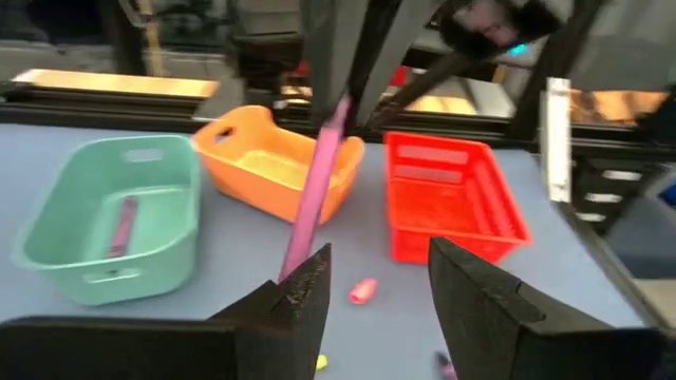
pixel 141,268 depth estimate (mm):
232
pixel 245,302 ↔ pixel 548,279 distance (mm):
333
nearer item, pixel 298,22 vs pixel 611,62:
pixel 298,22
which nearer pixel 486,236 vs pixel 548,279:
pixel 486,236
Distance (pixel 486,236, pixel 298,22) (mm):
302
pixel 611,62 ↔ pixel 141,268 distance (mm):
1293
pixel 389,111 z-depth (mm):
440
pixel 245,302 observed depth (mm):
64
